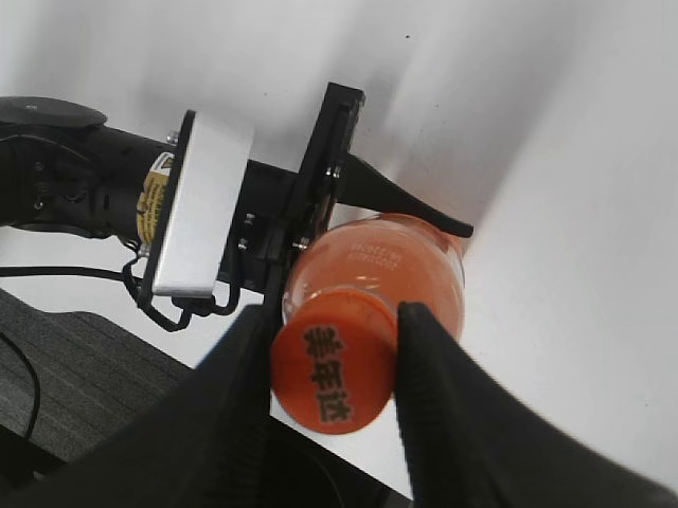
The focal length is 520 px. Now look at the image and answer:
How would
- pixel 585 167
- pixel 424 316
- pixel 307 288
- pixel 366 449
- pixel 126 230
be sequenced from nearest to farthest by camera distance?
pixel 424 316, pixel 307 288, pixel 126 230, pixel 585 167, pixel 366 449

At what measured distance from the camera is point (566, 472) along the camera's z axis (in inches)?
2.39

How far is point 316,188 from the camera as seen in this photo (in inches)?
10.16

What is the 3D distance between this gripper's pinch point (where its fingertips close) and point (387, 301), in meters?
0.016

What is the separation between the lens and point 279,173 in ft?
0.834

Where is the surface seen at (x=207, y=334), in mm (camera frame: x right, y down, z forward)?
(-102, 77, 395)

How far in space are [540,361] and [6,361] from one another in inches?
62.69

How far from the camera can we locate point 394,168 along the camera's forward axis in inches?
13.64

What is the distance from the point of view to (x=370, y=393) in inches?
4.43

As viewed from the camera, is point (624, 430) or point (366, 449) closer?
point (624, 430)

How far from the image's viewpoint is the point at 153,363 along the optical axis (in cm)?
130.8

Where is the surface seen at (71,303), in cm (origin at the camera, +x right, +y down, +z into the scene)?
(-22.2, 5.7, 43.0)

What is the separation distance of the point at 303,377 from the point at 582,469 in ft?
0.213

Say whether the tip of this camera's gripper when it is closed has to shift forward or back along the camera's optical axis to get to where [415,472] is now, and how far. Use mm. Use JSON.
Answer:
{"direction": "back", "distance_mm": 22}

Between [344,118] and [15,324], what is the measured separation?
1479 millimetres

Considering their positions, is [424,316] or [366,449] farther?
[366,449]

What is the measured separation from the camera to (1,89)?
0.421 m

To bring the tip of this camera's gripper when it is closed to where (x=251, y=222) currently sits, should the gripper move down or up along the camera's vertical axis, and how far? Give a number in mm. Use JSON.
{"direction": "up", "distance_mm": 31}

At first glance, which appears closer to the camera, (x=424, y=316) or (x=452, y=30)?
(x=424, y=316)

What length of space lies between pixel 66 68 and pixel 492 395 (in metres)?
0.427

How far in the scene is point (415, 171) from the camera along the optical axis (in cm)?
34.3

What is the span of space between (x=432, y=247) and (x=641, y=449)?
25.0 cm

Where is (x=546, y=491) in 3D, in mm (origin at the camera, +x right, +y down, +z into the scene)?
(22, 28, 57)

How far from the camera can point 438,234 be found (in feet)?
0.798

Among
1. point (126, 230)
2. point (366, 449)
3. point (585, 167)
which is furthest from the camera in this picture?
point (366, 449)

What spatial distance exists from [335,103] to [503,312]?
177 mm

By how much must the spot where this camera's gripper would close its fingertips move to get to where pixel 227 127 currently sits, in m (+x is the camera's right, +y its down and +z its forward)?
(-0.040, -0.064, 0.067)
